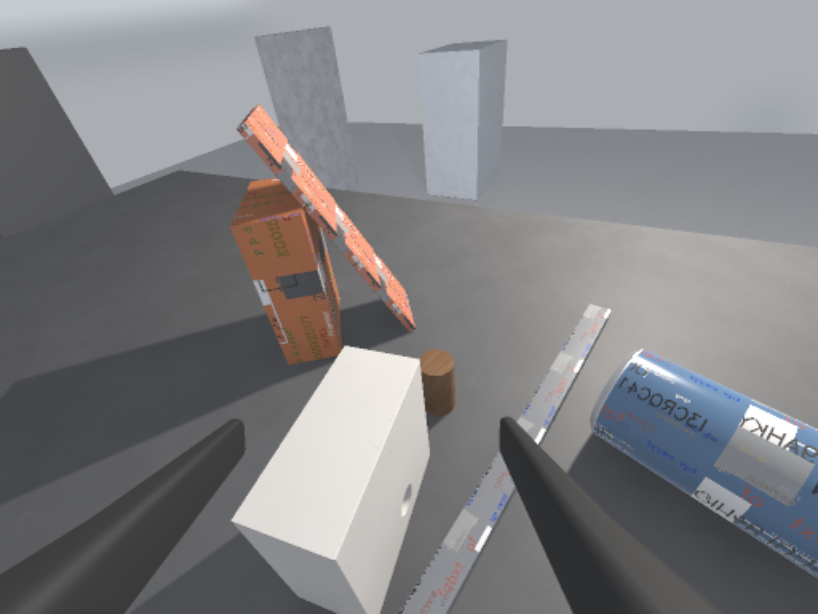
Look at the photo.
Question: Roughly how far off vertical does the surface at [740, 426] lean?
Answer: Roughly 74 deg.

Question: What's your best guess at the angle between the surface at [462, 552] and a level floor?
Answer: Roughly 0 deg.

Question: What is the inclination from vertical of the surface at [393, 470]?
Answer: Roughly 0 deg.

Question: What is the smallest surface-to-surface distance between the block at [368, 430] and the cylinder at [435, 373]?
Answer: Roughly 0.032 m.

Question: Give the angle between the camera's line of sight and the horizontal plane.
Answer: Roughly 38 deg.

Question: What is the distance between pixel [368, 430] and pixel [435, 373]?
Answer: Roughly 0.098 m.

